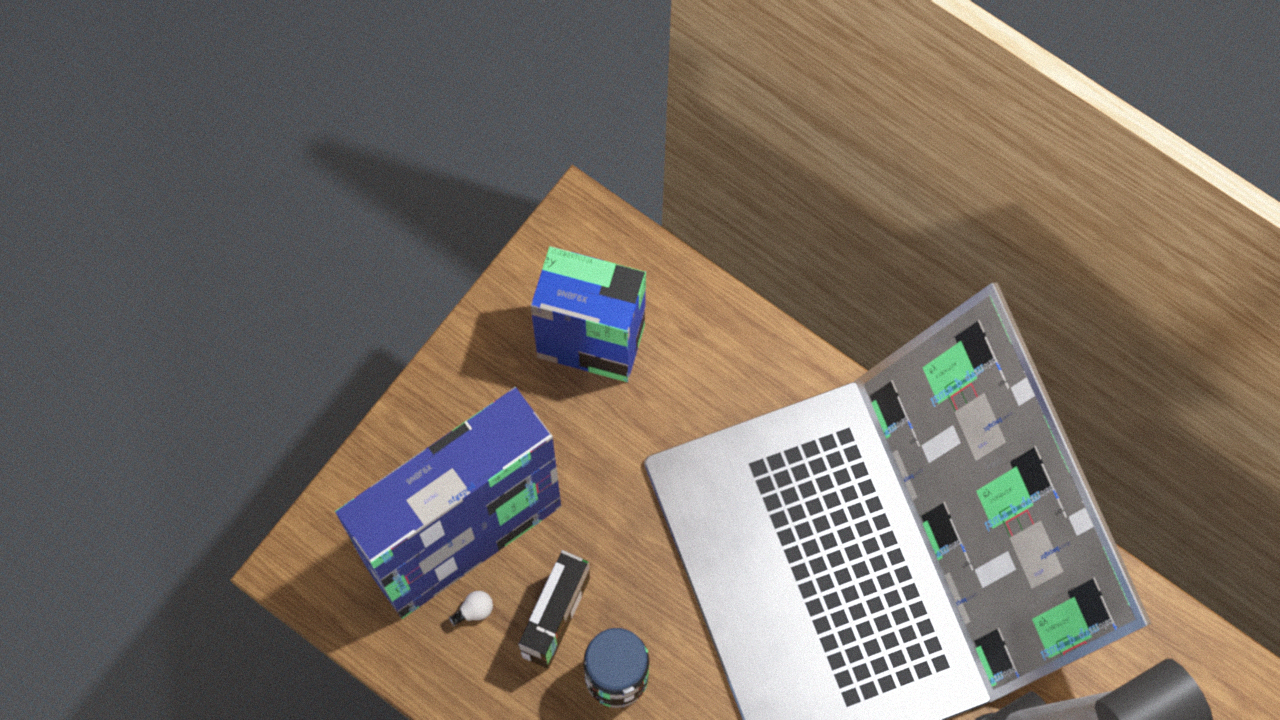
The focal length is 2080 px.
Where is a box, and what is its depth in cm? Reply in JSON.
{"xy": [455, 503], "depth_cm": 182.9}
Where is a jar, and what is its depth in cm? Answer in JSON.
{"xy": [616, 667], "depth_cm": 194.1}
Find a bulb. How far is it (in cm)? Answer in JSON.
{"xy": [473, 608], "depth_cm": 204.1}
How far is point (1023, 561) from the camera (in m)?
1.980
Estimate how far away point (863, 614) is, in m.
2.056
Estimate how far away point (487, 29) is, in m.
3.013
